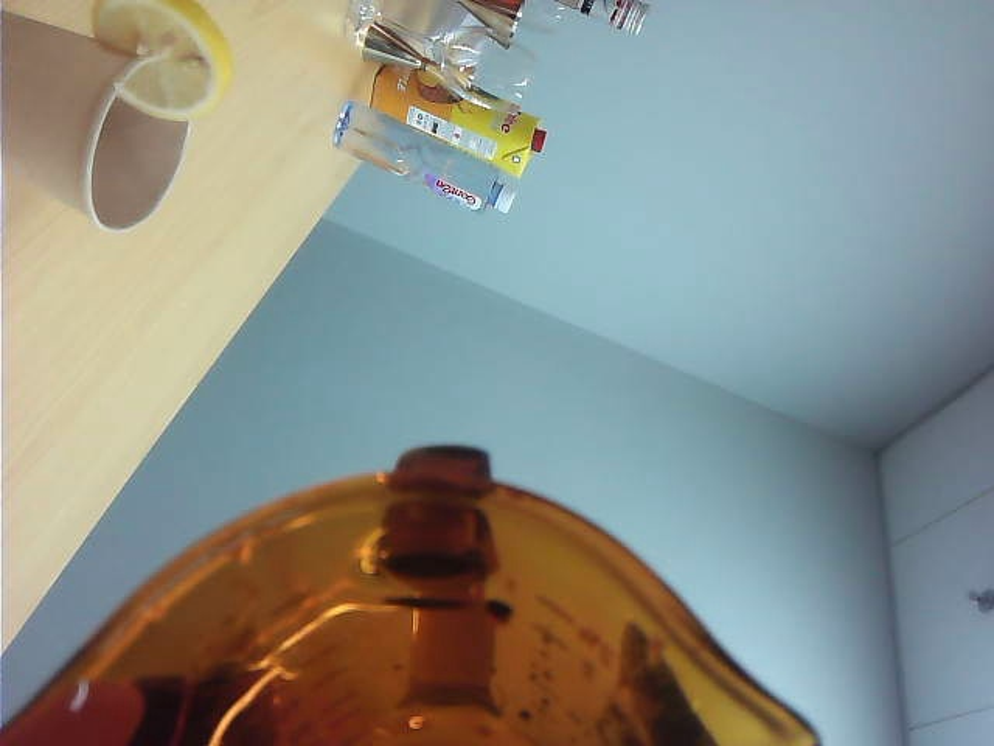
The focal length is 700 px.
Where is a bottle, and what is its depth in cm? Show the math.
Location: (367, 132)
Endpoints: (415, 181), (435, 139)
Span in pixels = √((435 - 415)² + (181 - 139)²) = 47 px
Actual span ≈ 6.0 cm
Distance from the camera = focal length · actual span / span in pixels = 700 · 6.0 / 47 = 89.4 cm
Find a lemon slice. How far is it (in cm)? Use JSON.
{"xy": [180, 78], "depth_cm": 28.6}
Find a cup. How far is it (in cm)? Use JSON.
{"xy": [109, 159], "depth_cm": 32.2}
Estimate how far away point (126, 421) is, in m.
0.632
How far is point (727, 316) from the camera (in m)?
2.550
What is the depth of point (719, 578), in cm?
230.1
